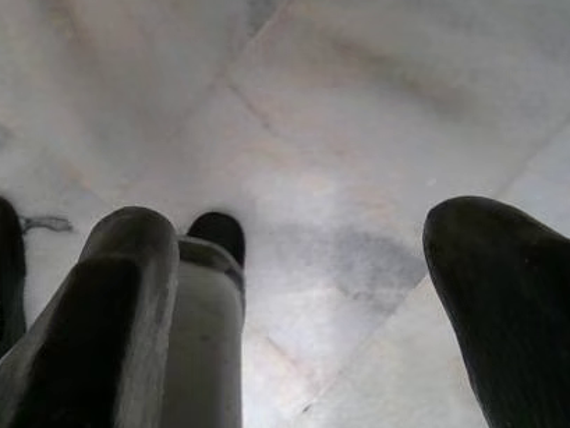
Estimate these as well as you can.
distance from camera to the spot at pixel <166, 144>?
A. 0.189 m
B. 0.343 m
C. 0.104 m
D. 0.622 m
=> D
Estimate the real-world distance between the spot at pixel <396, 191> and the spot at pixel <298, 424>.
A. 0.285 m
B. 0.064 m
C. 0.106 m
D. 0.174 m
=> A
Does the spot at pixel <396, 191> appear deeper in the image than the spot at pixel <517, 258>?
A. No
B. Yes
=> B
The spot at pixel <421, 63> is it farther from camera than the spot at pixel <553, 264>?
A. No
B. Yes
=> B
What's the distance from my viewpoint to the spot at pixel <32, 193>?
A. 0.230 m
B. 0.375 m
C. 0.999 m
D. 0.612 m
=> D
